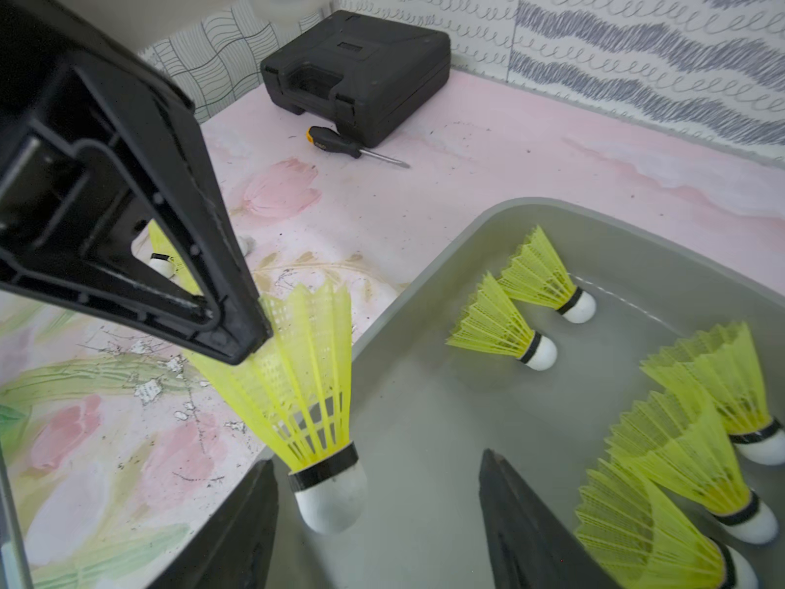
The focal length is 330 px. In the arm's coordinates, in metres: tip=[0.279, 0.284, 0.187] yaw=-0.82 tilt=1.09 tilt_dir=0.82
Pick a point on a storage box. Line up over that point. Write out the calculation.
Storage box: pixel (444, 409)
Where the gripper would land: (407, 514)
Offset right in the image ≈ 0.032 m
Offset up in the image ≈ 0.066 m
Image right, in the arm's axes = (cos(yaw), sin(yaw)) = (cos(-0.82), sin(-0.82)) = (0.682, -0.731)
Image up, in the arm's axes = (-sin(yaw), cos(yaw)) = (0.731, 0.682)
Move = offset right · image right + offset up · image up = 0.032 · (0.682, -0.731) + 0.066 · (0.731, 0.682) = (0.070, 0.022) m
Target = tip + move = (0.279, 0.284) + (0.070, 0.022) = (0.349, 0.306) m
Length of the move = √(0.070² + 0.022²) = 0.073 m
Lined up before moving (within 0.02 m)? 0.073 ≥ 0.02, so no
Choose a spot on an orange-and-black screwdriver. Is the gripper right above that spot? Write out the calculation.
Orange-and-black screwdriver: pixel (336, 142)
Where the gripper would land: (407, 514)
Offset right in the image ≈ -0.076 m
Offset up in the image ≈ 0.390 m
Image right, in the arm's axes = (cos(yaw), sin(yaw)) = (cos(-0.82), sin(-0.82)) = (0.682, -0.731)
Image up, in the arm's axes = (-sin(yaw), cos(yaw)) = (0.731, 0.682)
Move = offset right · image right + offset up · image up = -0.076 · (0.682, -0.731) + 0.390 · (0.731, 0.682) = (0.233, 0.322) m
Target = tip + move = (0.279, 0.284) + (0.233, 0.322) = (0.512, 0.606) m
Length of the move = √(0.233² + 0.322²) = 0.397 m
Lined up (within 0.02 m)? 0.397 ≥ 0.02, so no
